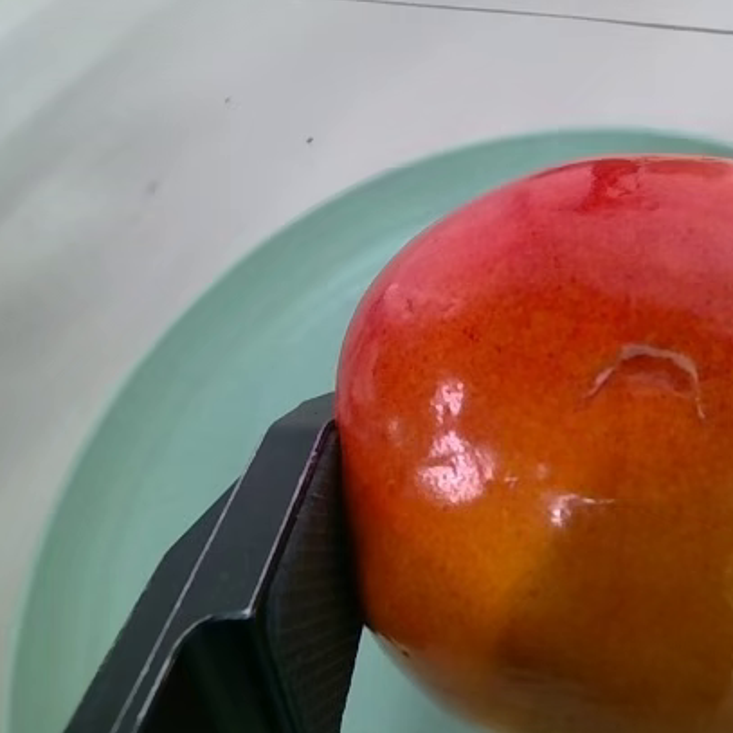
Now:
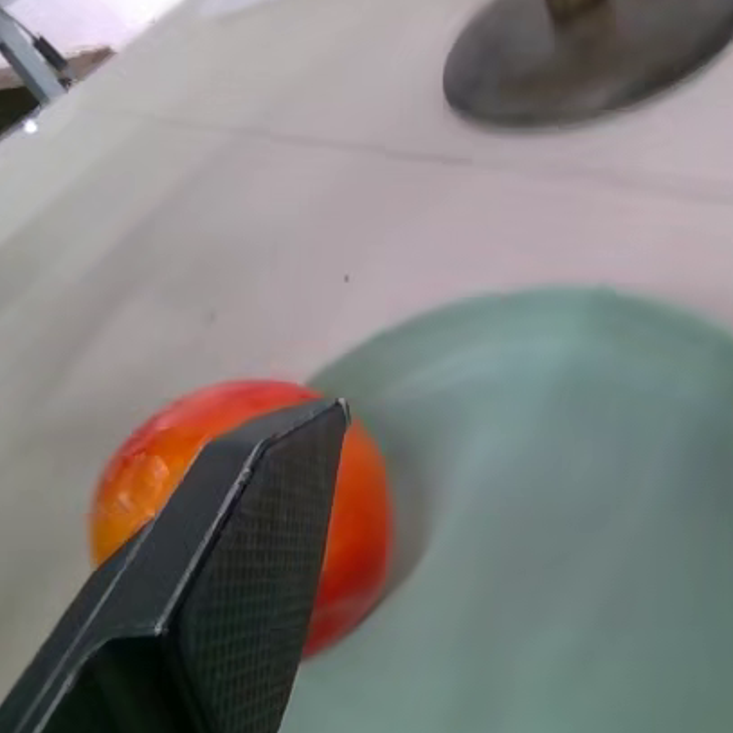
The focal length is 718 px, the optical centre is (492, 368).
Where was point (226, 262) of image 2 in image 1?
[168, 125]
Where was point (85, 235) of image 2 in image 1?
[6, 99]
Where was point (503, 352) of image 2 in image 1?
hidden
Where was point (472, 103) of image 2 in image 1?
out of view
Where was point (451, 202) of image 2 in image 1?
[438, 56]
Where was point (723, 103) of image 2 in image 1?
out of view
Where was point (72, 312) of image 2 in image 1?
out of view
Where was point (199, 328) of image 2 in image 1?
[132, 198]
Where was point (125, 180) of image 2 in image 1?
[56, 41]
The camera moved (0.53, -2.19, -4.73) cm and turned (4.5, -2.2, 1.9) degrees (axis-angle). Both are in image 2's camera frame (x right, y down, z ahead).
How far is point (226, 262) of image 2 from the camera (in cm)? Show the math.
Match in image 1: (168, 125)
Lens distortion: small
Corrected for the turn = (168, 125) rotated by (-4.5, 2.2, -1.9) degrees = (201, 200)
Shift in y = 200 - 262 = -62 px
Pixels from centre = 200 - 368 = -168 px
Depth = (focal length × move down - pixels from centre × move ahead) / shift = (718 × (-2.19) - (-168) × (-4.73)) / (-62) = (-1572.42 - 794.64) / (-62) = -2367.06 / (-62) = 38.2 cm
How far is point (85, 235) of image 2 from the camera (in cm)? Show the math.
Match in image 1: (6, 99)
Lens distortion: too large to triangulate
Depth by eye ≈ 45.4 cm
